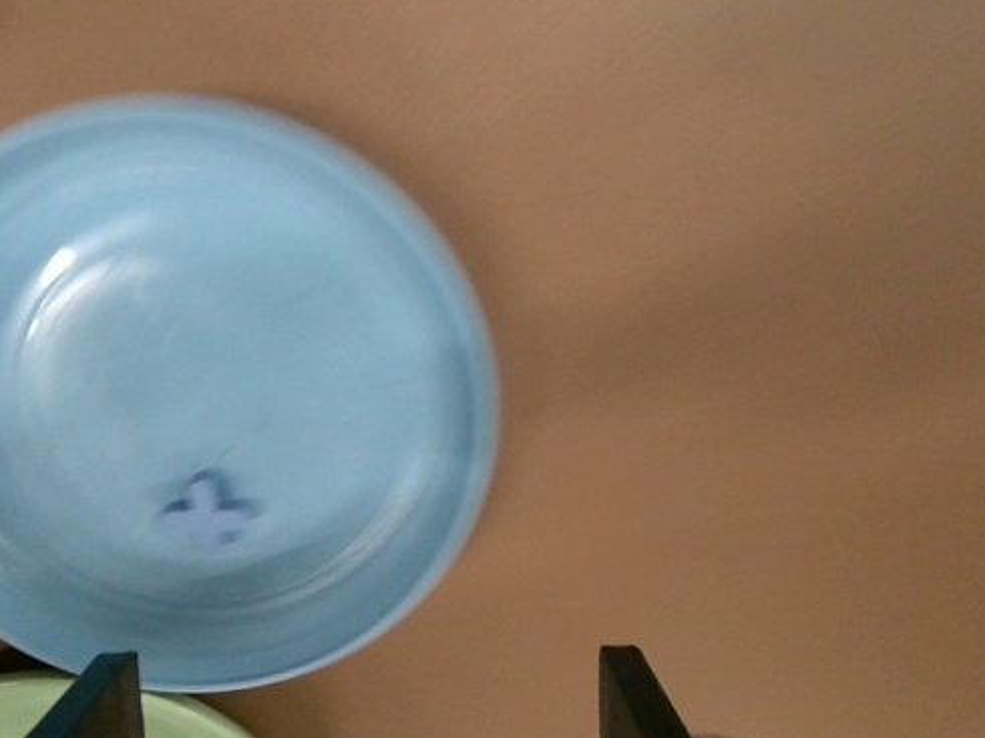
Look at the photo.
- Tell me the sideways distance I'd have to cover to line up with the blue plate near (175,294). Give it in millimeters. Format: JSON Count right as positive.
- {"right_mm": -69}
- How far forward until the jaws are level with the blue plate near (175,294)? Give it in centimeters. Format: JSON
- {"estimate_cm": 10.1}
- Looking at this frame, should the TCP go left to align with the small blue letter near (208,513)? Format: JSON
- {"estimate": true}
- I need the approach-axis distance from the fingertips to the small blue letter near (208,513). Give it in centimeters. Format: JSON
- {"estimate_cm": 11.1}
